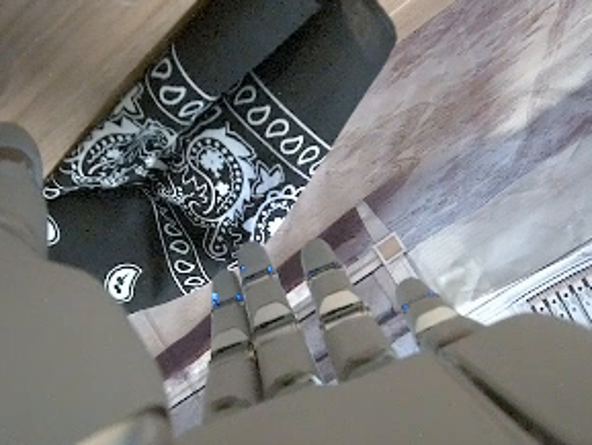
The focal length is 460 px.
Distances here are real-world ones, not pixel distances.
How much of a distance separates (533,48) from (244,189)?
0.443 meters

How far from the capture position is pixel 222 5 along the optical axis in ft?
0.537

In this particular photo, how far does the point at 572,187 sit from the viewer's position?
0.533 metres

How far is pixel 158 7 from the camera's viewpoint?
149 millimetres

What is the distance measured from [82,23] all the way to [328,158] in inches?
17.59

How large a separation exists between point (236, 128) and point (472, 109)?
409 millimetres

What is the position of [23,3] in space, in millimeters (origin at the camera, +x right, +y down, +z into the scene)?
(-65, -48, 105)

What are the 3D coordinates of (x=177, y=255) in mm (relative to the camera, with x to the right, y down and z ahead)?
(-65, 16, 238)

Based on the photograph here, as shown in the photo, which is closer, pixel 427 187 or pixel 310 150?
pixel 310 150

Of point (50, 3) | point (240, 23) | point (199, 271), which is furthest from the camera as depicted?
point (199, 271)

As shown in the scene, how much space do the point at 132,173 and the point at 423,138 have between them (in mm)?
398

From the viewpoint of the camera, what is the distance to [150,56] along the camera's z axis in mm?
177

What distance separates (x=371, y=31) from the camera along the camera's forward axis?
0.206 m

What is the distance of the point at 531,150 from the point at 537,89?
5.8 cm

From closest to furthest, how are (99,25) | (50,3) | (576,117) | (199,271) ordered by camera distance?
(50,3) < (99,25) < (199,271) < (576,117)

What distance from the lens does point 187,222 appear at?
24.4cm

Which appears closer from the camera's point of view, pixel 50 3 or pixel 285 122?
pixel 50 3

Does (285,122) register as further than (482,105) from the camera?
No

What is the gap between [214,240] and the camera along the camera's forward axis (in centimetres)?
24.1

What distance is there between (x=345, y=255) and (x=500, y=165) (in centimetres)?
18.1

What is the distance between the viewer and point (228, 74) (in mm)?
177

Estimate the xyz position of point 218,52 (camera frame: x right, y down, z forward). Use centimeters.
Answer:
(-3.0, -5.6, 17.0)

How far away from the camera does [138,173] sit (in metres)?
0.228
